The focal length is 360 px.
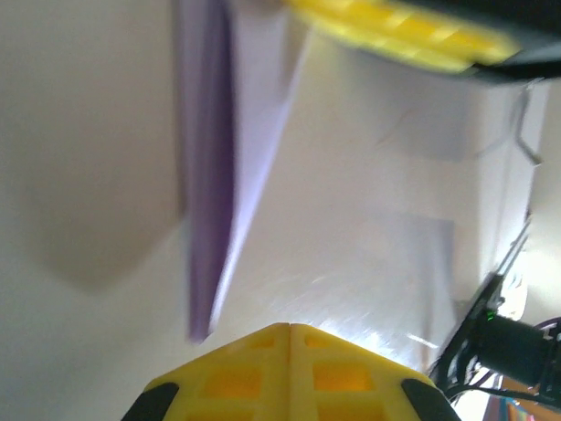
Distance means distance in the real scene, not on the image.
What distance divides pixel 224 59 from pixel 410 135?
12.7 cm

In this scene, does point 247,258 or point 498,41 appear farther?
point 247,258

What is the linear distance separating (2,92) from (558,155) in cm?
68.1

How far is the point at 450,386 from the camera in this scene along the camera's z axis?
352 mm

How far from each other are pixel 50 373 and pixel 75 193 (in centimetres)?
4.1

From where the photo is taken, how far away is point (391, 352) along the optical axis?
23.1cm

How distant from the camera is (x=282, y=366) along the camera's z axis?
69 mm

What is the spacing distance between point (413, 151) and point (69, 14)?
0.564 ft

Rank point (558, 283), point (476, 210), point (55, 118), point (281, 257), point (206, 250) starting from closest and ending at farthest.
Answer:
point (55, 118) < point (206, 250) < point (281, 257) < point (476, 210) < point (558, 283)

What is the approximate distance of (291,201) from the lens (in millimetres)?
129

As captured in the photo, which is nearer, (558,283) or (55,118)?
(55,118)

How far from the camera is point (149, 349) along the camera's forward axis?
9.7 cm

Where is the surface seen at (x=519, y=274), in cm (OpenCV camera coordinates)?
(39.5, 10.6, 58.5)

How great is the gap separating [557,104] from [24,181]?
66.2 centimetres

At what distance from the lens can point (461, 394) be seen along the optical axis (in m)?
0.379

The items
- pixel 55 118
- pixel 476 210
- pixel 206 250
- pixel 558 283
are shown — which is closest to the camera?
pixel 55 118

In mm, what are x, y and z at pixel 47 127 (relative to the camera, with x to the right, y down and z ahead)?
(-46, -16, 70)

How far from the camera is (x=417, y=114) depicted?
7.53 inches

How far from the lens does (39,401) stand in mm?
79

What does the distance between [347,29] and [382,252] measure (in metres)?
0.122

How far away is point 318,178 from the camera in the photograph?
0.452 ft

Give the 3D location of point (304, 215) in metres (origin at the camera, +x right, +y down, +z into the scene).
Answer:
(0.009, 0.002, 0.136)
